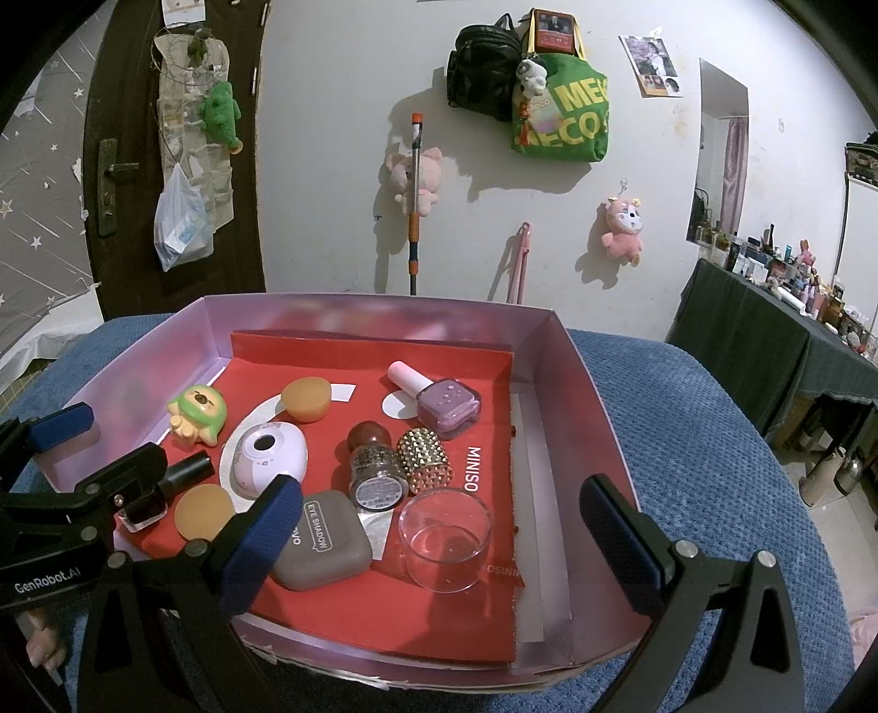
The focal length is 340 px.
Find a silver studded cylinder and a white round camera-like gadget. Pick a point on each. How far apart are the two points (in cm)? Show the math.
Silver studded cylinder: pixel (428, 469), depth ≈ 16.8 cm
White round camera-like gadget: pixel (273, 449), depth ≈ 16.8 cm
Difference in the image plane ≈ 8.7 cm
Depth difference = 16.8 - 16.8 = 0.0 cm
Straight-line distance = √(difference in the image plane² + depth difference²) = √(8.7² + 0.0²) = 8.7 cm
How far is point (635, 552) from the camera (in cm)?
6.7
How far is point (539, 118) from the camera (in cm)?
74.4
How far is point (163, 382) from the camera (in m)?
0.21
